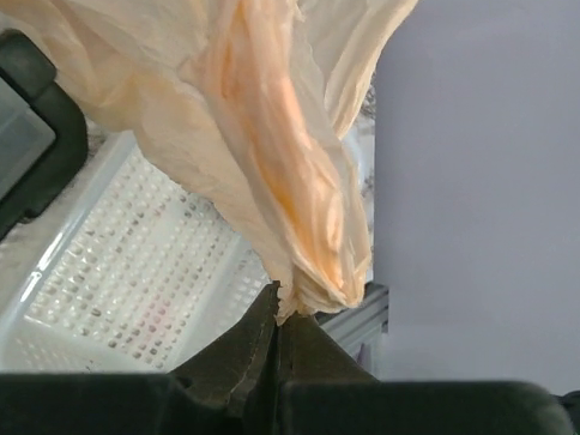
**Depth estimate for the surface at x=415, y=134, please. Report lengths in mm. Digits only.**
740

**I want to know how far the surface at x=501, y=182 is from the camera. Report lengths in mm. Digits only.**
673

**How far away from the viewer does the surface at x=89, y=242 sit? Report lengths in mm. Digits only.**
407

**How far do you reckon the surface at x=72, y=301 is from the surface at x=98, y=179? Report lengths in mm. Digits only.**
107

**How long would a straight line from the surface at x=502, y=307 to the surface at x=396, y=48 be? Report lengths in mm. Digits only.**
433

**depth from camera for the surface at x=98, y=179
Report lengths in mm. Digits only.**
407

